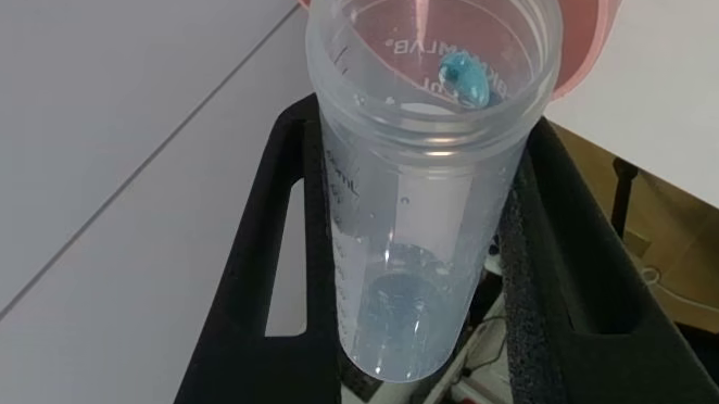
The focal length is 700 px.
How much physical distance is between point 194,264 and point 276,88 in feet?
0.46

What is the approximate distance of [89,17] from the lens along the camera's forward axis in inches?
12.22

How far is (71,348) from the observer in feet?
1.42

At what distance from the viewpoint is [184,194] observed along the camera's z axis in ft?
1.47

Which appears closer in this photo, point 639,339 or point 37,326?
point 639,339

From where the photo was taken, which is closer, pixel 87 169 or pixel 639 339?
pixel 639 339

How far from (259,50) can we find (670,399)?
392 mm

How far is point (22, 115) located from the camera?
0.31 m

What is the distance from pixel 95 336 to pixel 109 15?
21.8cm

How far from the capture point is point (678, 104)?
31.5 cm

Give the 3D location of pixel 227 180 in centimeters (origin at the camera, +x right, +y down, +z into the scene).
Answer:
(-9.1, -1.5, 48.4)

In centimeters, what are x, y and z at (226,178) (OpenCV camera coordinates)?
(-9.2, -1.7, 48.2)

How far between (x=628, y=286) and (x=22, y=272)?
34.4 centimetres

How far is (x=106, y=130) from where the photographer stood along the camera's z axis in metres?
0.36

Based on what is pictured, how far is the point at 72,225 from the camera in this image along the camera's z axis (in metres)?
0.37

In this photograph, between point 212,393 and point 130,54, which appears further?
point 130,54

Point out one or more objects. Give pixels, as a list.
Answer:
- blue drop [467,77]

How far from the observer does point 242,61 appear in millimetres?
424
